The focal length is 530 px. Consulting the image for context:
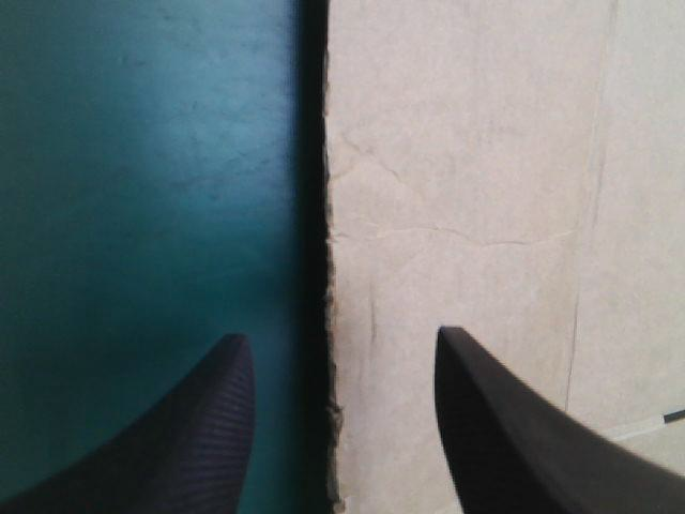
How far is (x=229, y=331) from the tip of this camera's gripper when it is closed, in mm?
40

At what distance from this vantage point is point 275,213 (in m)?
0.143

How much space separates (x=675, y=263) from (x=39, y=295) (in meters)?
0.216

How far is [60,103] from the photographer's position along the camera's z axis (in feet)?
0.392

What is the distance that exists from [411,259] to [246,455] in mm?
76

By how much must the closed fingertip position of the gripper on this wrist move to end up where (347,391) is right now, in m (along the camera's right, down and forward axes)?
(0.001, 0.018, 0.042)

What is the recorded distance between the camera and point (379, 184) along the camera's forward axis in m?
0.152

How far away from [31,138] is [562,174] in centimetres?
15.3

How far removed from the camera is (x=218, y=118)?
0.434 feet

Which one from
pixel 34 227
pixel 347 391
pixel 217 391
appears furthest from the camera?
pixel 347 391

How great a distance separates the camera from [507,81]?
0.525 ft

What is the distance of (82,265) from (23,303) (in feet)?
0.051

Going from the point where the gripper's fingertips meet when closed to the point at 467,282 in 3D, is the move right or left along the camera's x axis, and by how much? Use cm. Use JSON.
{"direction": "right", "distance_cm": 4.0}

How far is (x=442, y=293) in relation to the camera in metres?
0.168

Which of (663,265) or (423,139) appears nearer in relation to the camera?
(423,139)

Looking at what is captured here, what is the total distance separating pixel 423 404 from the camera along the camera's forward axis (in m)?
0.174

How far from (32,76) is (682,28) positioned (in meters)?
0.197

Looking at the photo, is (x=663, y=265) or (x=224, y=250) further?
(x=663, y=265)

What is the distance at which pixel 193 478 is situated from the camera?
76mm

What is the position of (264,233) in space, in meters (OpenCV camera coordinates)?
(-0.020, 0.001, 0.143)

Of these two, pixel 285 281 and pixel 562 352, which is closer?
pixel 285 281

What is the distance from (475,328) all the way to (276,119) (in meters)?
0.095

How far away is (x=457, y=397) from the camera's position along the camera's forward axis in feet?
0.328

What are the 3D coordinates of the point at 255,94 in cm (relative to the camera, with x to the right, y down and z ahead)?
(-2.1, -3.4, 13.4)

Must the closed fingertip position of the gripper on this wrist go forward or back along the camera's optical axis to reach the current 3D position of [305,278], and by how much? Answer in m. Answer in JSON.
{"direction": "forward", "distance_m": 0.030}

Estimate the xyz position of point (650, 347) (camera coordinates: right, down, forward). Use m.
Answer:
(0.123, 0.046, 0.211)

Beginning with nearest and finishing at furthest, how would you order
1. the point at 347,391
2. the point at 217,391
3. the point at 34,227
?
the point at 217,391
the point at 34,227
the point at 347,391
